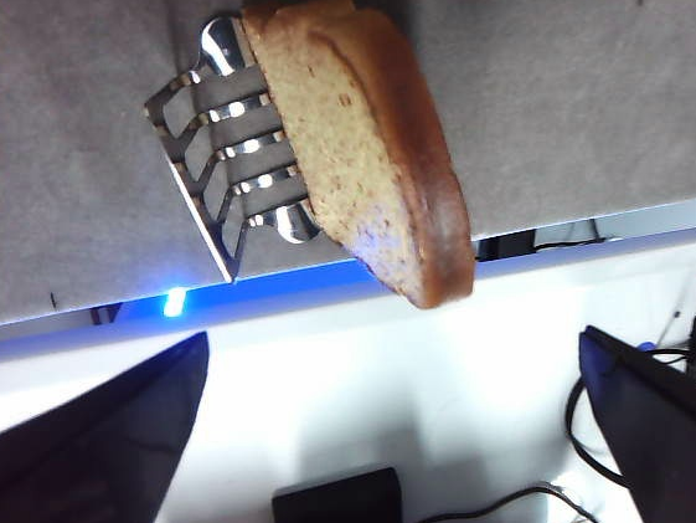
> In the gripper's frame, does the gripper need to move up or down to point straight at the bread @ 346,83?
up
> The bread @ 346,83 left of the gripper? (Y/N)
Y
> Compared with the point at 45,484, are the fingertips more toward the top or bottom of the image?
top
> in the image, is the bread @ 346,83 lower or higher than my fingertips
higher
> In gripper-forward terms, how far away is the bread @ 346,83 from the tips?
52 millimeters
